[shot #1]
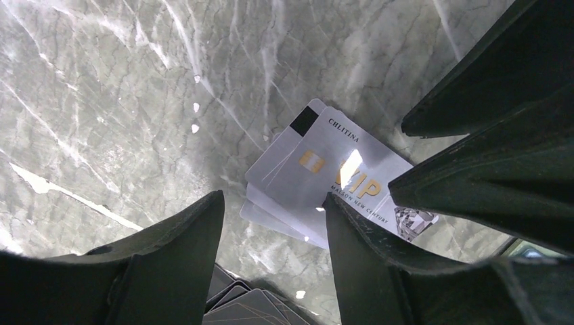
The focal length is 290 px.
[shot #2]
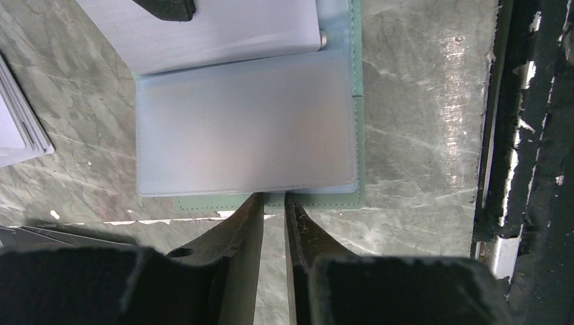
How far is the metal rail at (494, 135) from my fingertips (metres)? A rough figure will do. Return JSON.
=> {"answer_m": 0.10}
